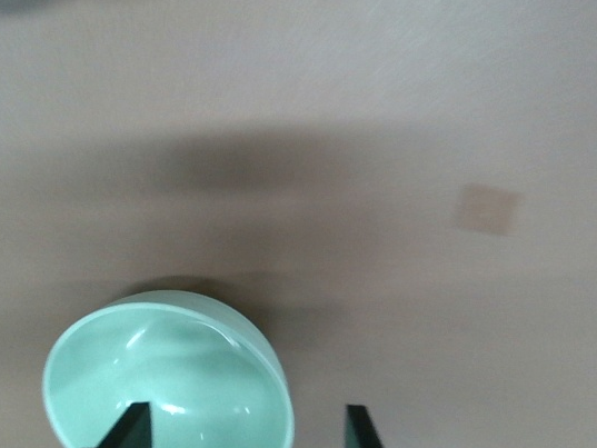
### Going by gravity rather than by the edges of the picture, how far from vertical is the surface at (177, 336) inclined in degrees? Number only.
76

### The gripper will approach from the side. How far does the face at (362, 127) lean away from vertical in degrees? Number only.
90

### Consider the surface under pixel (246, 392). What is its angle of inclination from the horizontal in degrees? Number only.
27

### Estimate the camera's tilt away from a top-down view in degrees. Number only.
18

